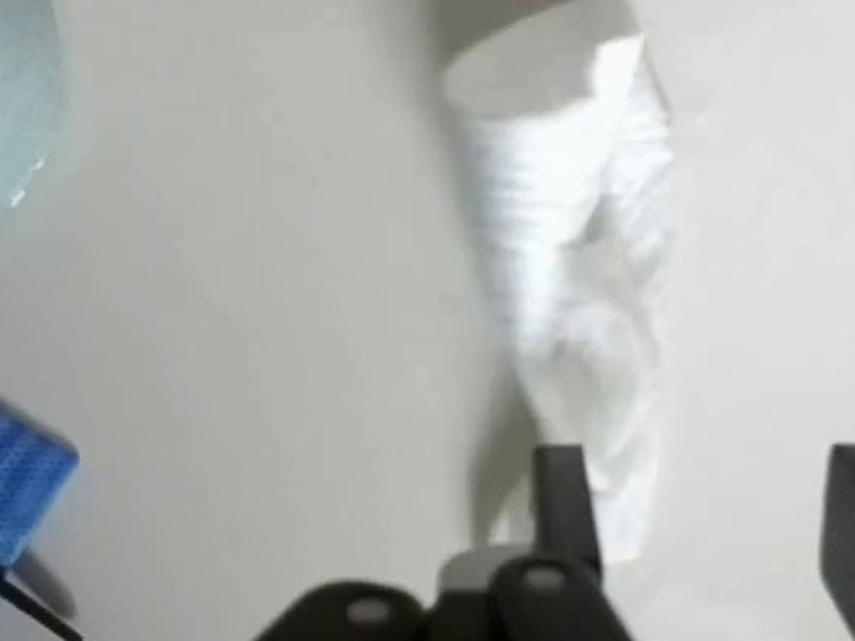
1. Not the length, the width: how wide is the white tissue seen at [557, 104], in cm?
Approx. 3.8 centimetres
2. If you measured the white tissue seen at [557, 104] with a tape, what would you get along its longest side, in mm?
Approx. 117 millimetres
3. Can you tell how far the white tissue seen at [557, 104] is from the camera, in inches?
Approx. 8.6 inches
